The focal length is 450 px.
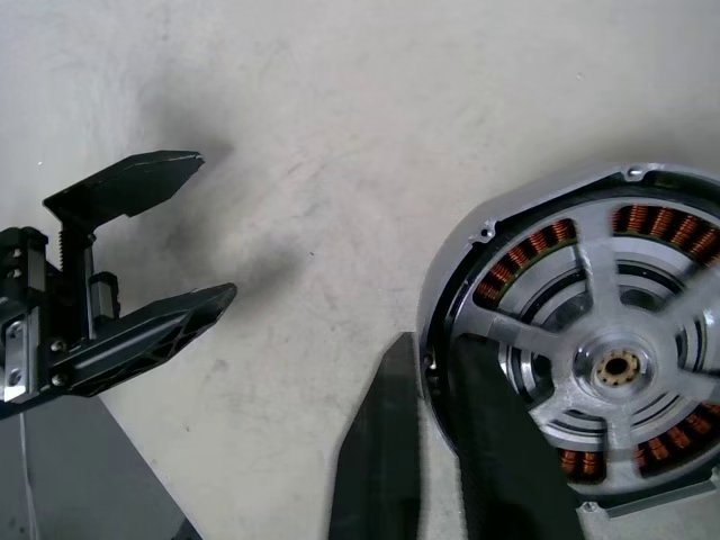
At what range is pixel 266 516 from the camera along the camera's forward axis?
219mm

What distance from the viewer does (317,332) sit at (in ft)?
0.68

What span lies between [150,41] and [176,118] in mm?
50

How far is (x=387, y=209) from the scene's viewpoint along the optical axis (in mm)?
191

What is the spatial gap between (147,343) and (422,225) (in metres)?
0.12

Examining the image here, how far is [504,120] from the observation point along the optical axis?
0.544 ft

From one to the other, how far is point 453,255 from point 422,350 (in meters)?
0.02

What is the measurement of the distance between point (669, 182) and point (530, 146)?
0.09 metres

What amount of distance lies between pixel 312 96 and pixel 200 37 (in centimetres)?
7.7

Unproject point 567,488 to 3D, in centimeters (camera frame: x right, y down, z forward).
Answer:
(3.0, 3.1, 6.0)

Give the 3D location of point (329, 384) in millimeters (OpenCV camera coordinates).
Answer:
(-11, 55, 205)

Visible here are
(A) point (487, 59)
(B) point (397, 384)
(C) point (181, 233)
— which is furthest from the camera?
(C) point (181, 233)

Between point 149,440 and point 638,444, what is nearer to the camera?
point 638,444

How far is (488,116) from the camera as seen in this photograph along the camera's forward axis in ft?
0.55

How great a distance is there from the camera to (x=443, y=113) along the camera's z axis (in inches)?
6.97

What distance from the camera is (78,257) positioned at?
197mm

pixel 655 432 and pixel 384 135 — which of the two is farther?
pixel 384 135

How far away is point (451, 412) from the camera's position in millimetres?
80

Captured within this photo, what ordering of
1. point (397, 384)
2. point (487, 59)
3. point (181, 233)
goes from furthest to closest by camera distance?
1. point (181, 233)
2. point (487, 59)
3. point (397, 384)

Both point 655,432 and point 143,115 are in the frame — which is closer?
point 655,432

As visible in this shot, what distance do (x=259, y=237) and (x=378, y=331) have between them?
0.08 meters

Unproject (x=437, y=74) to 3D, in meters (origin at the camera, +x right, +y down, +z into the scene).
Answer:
(0.034, -0.077, 0.178)

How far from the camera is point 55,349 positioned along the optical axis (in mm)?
160
